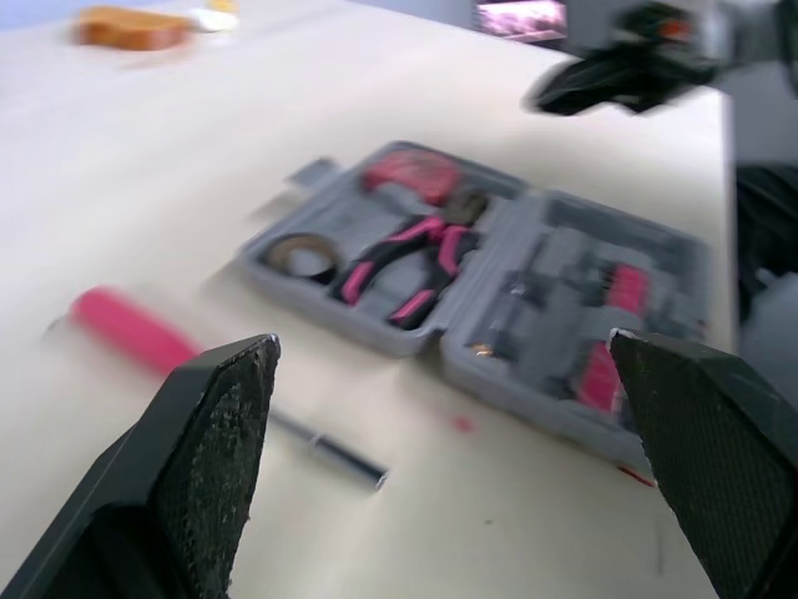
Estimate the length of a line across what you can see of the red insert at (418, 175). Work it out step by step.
Physical size ≈ 6.2 cm
Endpoints: (371, 165), (457, 184)
Size in the image = √((457 − 371)² + (184 − 165)²) = 88 px
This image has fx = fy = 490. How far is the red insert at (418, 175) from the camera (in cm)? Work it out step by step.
Depth = focal length × physical size ÷ size in the image = 490 × 6.2 ÷ 88 = 34.5 cm
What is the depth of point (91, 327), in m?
0.228
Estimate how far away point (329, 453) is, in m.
0.200
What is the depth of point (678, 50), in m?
0.315
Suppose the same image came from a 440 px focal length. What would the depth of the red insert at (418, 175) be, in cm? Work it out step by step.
Depth = focal length × physical size ÷ size in the image = 440 × 6.2 ÷ 88 = 31.0 cm
